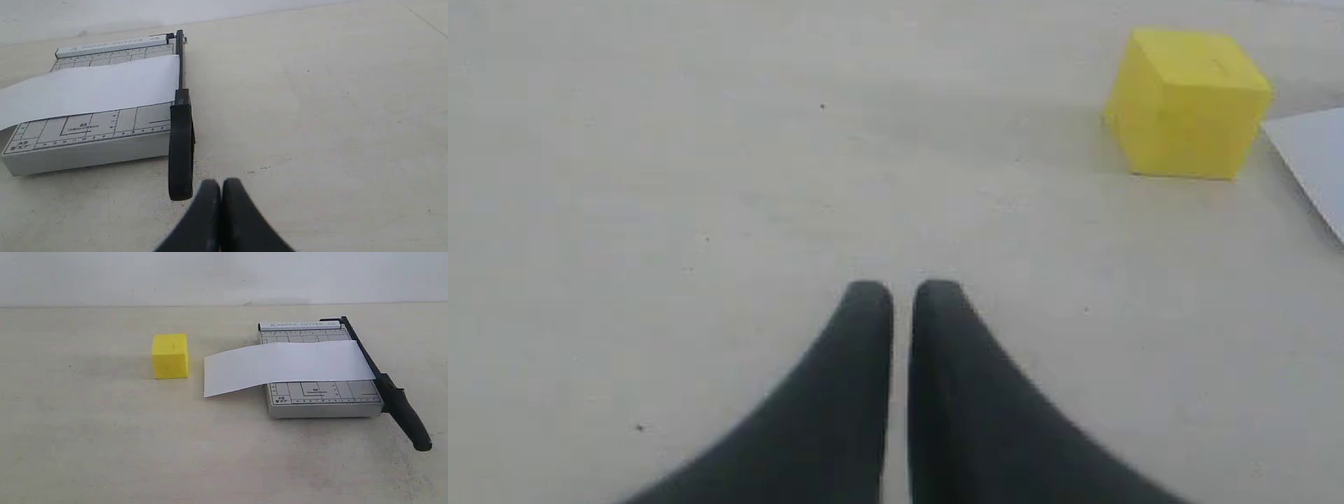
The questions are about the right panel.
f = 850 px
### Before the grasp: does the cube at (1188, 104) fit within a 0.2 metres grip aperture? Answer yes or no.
yes

